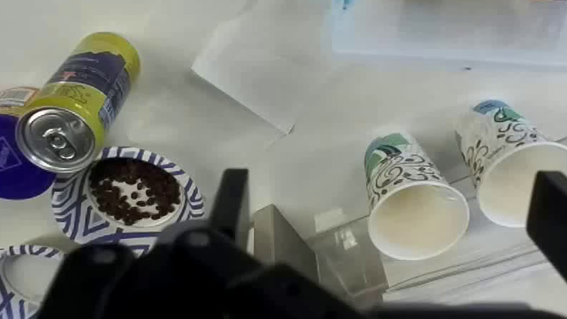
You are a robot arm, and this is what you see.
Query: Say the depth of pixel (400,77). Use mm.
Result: 504 millimetres, roughly.
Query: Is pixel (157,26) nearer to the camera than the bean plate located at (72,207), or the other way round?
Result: Pixel (157,26).
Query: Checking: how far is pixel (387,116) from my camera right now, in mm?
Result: Around 528 millimetres.
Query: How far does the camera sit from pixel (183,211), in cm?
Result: Approximately 57.4 centimetres.
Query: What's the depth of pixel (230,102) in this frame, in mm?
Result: I'd say 512 millimetres.
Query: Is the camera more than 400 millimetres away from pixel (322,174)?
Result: yes
